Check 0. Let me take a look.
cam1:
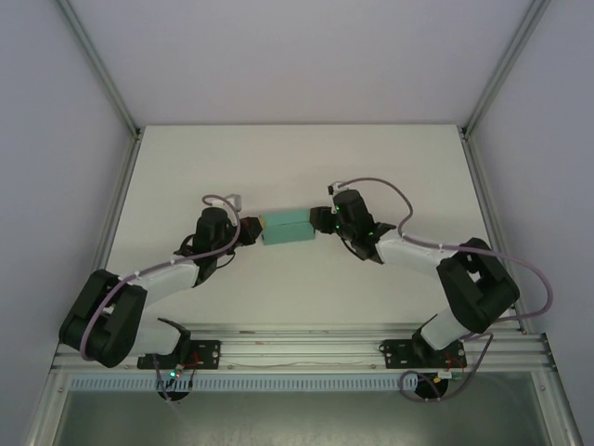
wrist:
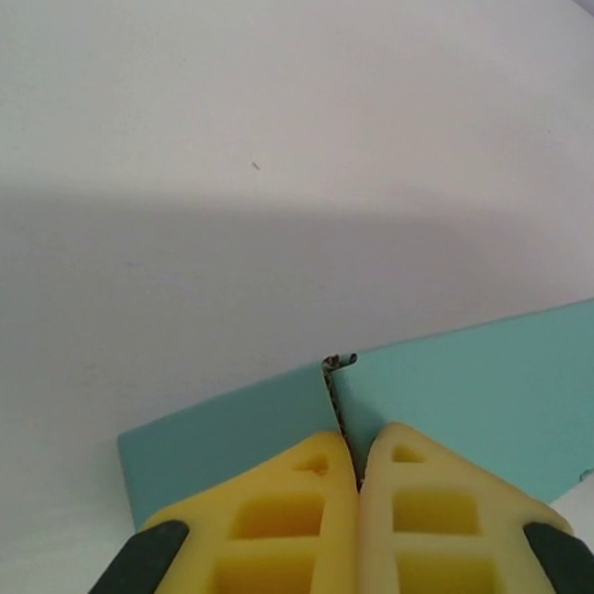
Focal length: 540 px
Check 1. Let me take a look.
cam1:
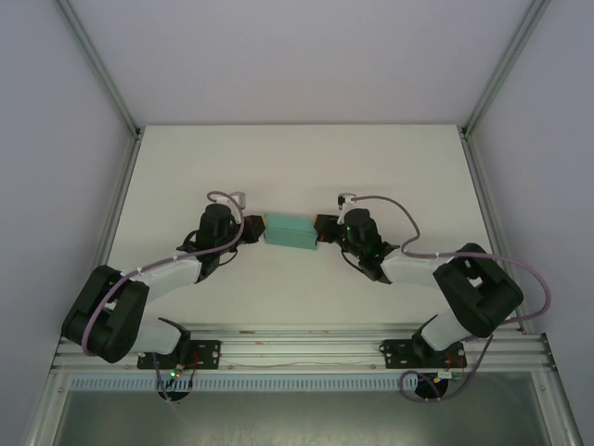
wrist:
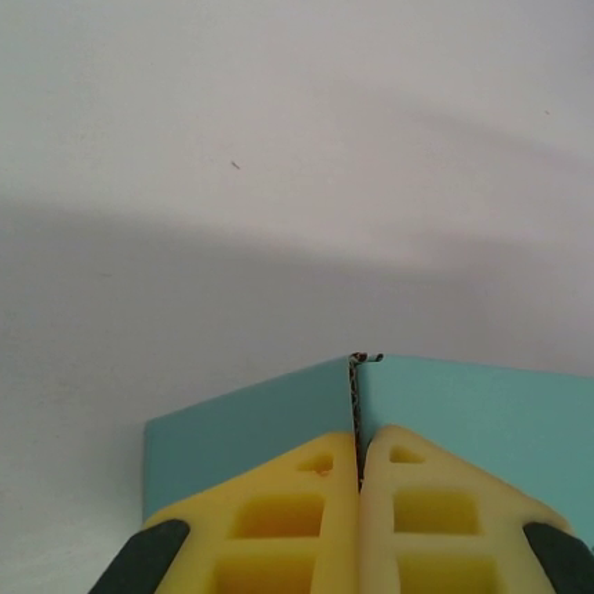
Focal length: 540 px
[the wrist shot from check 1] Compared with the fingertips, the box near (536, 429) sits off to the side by 42 mm right.
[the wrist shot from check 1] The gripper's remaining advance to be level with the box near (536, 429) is 31 mm.
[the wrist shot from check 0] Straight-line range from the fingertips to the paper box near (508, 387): 58 mm.
